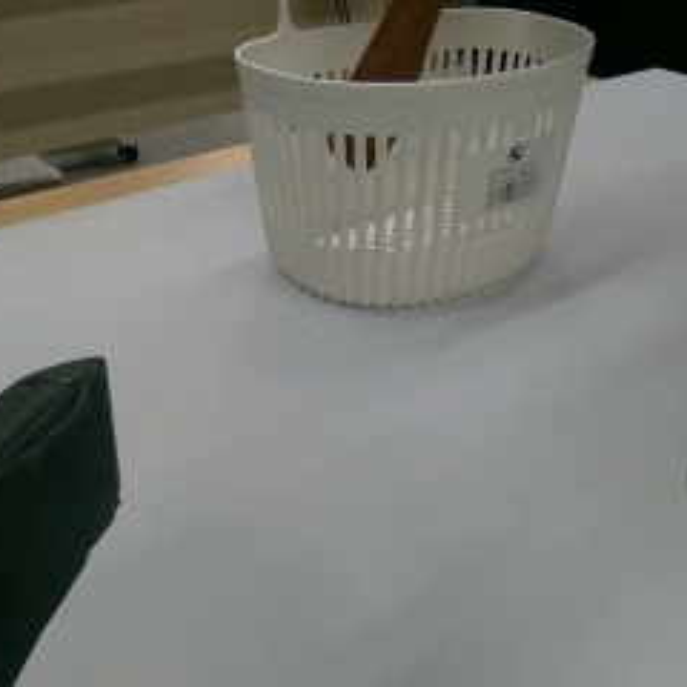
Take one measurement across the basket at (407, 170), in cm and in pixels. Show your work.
True span ≈ 13.6 cm
Opposite edges: (252, 150), (561, 162)
Span in the image = √((561 − 252)² + (162 − 150)²) = 309 px
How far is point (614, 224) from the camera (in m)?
0.346
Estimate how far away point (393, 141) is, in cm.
23.5
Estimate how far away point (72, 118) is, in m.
1.324
